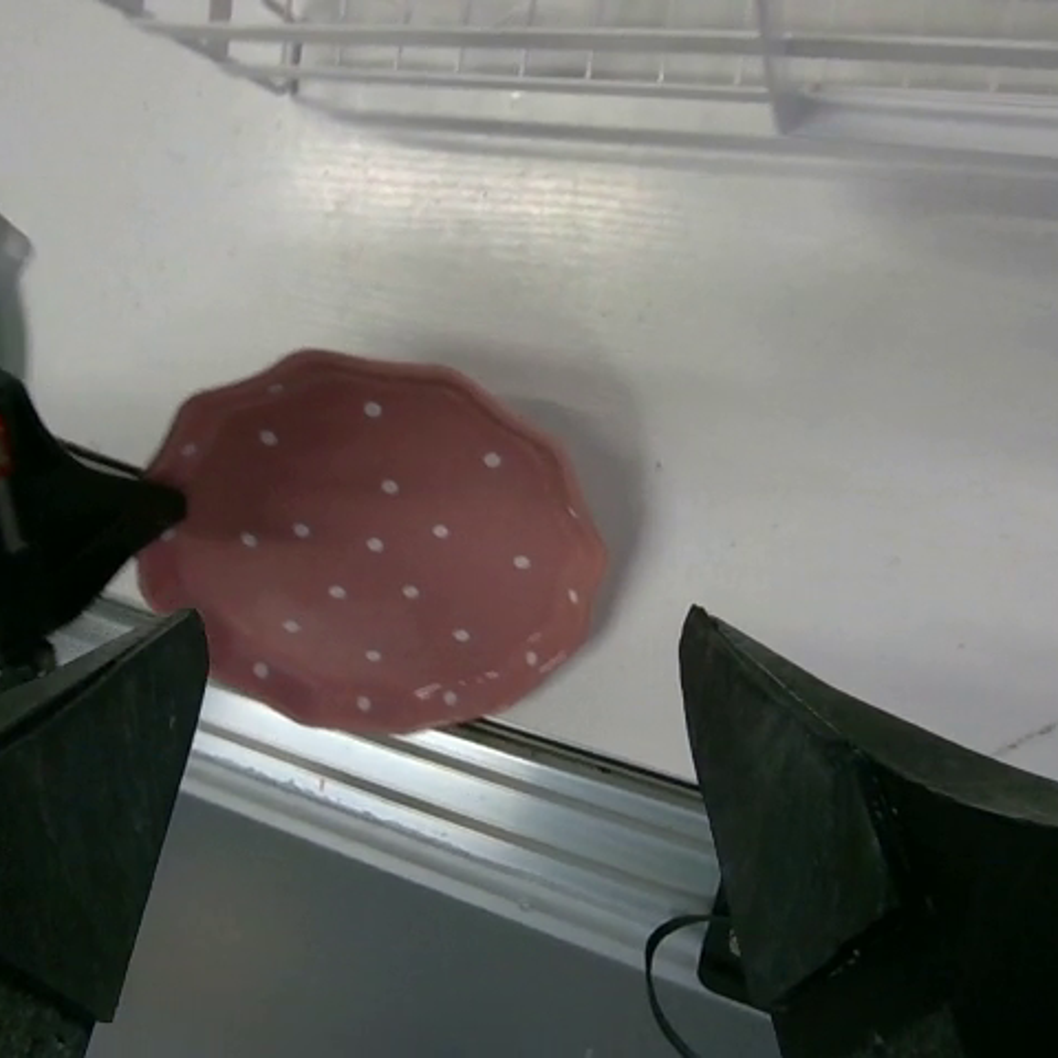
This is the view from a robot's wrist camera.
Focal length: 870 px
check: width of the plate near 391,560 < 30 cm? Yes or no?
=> yes
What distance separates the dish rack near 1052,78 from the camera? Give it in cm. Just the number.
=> 29.8
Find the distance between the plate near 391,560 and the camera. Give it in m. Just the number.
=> 0.377
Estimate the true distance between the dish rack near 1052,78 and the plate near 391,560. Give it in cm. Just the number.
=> 30.3
